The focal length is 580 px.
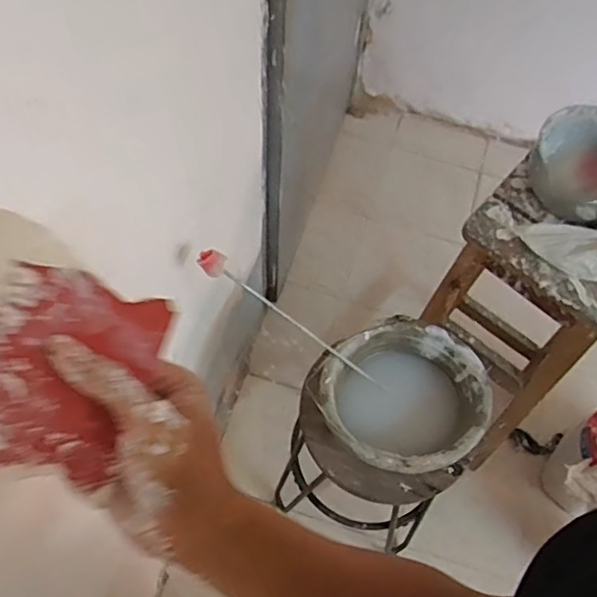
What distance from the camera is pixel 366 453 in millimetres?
807

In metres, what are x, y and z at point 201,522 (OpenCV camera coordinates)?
(-0.047, 0.109, 0.276)

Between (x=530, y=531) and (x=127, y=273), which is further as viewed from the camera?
(x=530, y=531)

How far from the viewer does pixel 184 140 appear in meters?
0.775

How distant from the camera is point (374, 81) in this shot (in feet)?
5.865

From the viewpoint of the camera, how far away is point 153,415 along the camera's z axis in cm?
26.5

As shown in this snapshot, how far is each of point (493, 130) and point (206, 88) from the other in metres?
1.280

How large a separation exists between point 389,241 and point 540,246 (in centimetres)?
79.8

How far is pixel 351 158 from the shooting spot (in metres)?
1.788

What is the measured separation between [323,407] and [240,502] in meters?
0.539

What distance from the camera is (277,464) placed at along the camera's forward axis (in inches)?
56.76

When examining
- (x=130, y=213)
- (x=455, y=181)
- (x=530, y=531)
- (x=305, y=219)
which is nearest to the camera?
(x=130, y=213)

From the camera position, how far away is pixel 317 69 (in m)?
1.657

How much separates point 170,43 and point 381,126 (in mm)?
1224

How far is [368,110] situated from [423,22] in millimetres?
272

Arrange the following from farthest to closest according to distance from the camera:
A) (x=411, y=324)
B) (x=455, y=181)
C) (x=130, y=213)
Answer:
(x=455, y=181)
(x=411, y=324)
(x=130, y=213)

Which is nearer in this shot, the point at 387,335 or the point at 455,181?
the point at 387,335

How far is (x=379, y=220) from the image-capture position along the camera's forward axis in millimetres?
1685

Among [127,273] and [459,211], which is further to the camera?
[459,211]

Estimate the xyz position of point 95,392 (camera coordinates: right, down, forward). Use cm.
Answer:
(-9.2, 4.3, 26.7)

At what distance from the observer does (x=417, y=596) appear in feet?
1.137

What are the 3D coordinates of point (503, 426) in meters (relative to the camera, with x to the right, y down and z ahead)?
(0.437, 0.273, 1.209)

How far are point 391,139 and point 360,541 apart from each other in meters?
1.183
